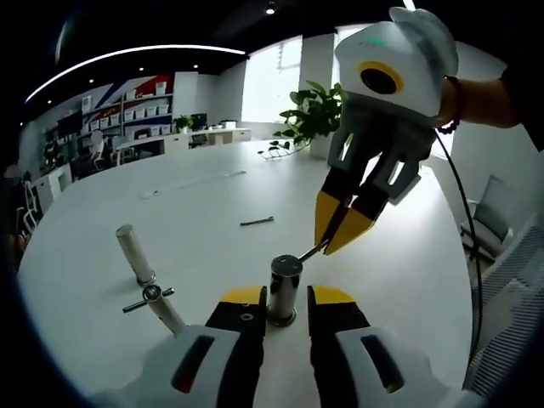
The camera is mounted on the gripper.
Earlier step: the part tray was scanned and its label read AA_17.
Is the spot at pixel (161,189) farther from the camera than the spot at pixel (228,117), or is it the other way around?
It's the spot at pixel (228,117).
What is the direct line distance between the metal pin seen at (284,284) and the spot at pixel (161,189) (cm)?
Just about 40.6cm.
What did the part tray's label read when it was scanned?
AA_17
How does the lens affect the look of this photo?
It gives a wide fisheye view, with curved lines and dark corners.
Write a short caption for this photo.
A hand-held gripper with yellow-tipped jaws works on a metal part on a white table.
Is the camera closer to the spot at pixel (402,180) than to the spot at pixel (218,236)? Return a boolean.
True
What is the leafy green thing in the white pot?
A potted plant
